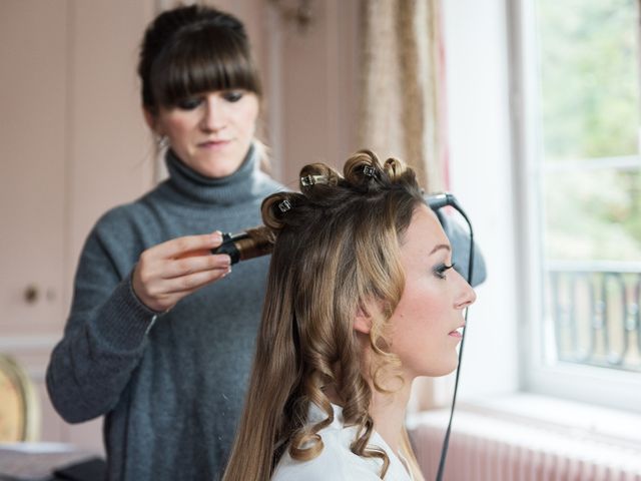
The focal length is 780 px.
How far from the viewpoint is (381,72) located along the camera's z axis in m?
2.56

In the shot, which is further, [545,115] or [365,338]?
[545,115]

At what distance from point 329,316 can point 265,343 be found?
0.11m

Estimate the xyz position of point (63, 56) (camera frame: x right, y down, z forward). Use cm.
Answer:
(-107, -76, 324)

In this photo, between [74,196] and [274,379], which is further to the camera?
[74,196]

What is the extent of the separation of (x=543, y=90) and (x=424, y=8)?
0.60 metres

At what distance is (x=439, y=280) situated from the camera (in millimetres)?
1090

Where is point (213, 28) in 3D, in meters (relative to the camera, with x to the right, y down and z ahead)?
(-0.20, -0.39, 1.43)

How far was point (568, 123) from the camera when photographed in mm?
2830

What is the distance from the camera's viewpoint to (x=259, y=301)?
1463 millimetres

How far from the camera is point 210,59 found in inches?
54.4

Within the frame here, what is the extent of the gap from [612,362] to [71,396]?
1.96 meters

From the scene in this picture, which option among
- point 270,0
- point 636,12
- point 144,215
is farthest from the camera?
point 270,0

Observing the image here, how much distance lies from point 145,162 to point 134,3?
0.68 metres

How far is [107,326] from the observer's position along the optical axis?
49.1 inches

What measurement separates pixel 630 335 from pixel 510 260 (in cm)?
47

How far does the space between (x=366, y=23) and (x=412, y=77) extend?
27 cm

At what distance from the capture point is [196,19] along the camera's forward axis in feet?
4.73

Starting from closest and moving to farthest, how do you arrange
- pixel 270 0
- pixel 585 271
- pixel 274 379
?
pixel 274 379 < pixel 585 271 < pixel 270 0

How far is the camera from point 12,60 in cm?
317

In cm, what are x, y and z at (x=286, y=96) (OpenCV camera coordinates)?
(-15, -62, 338)

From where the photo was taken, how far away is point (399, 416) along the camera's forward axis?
3.64 feet

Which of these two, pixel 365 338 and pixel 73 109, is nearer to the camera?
pixel 365 338
